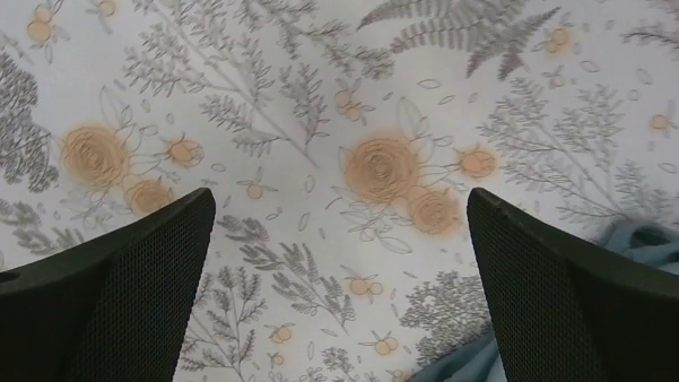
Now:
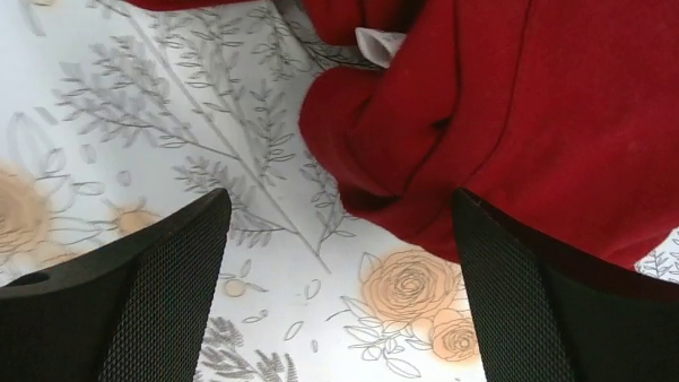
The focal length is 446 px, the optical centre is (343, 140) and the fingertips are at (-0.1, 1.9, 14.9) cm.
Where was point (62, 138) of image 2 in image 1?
[129, 98]
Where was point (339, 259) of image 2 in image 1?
[322, 155]
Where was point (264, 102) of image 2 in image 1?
[247, 48]
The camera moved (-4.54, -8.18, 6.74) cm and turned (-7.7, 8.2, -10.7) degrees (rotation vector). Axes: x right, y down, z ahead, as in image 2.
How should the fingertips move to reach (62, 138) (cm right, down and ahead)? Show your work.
Match in image 1: (129, 98)
Lens distortion: small
Corrected for the turn = (129, 98) rotated by (7.7, -8.2, 10.7) degrees = (56, -20)
Disparity in y = -20 - 138 = -158 px
Pixels from centre = -20 - 140 = -160 px
Depth = (focal length · move down - pixels from centre · move ahead) / disparity = (446 · (-8.18) - (-160) · 6.74) / (-158) = (-3648.28 - (-1078.4)) / (-158) = -2569.88 / (-158) = 16.3 cm
Right of the camera = (x - centre x) · depth / focal length = (62 - 343) · 16.3 / 446 = -10.3 cm
Down from the camera = (y - centre y) · depth / focal length = (138 - 140) · 16.3 / 446 = -0.1 cm
From the fingertips = (right, down, depth) - fingertips = (-10.3, -0.1, 16.3) - (-0.1, 1.9, 14.9) = (-10.2, -2.0, 1.4) cm
Between the fingers? no
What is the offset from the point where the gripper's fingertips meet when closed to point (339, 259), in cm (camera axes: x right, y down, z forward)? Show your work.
Match in image 1: (322, 155)
Lens distortion: small
Corrected for the turn = (322, 155) rotated by (7.7, -8.2, 10.7) degrees = (260, 85)
Disparity in y = 85 - 259 = -174 px
Pixels from centre = 85 - 140 = -55 px
Depth = (focal length · move down - pixels from centre · move ahead) / disparity = (446 · (-8.18) - (-55) · 6.74) / (-174) = (-3648.28 - (-370.7)) / (-174) = -3277.58 / (-174) = 18.8 cm
Right of the camera = (x - centre x) · depth / focal length = (339 - 343) · 18.8 / 446 = -0.2 cm
Down from the camera = (y - centre y) · depth / focal length = (259 - 140) · 18.8 / 446 = 5.0 cm
From the fingertips = (right, down, depth) - fingertips = (-0.2, 5.0, 18.8) - (-0.1, 1.9, 14.9) = (-0.1, 3.1, 3.9) cm
Between the fingers? no
